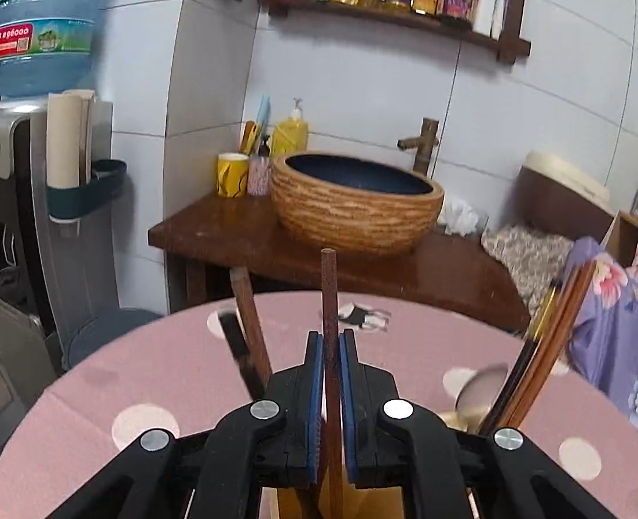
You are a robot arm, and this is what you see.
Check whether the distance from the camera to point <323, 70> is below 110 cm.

yep

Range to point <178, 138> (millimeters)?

approx. 698 mm

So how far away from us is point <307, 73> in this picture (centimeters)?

approx. 91.1 cm

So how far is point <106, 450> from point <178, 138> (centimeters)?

approx. 63.5 cm

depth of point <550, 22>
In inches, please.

approx. 27.2 in

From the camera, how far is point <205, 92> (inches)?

approx. 29.4 in

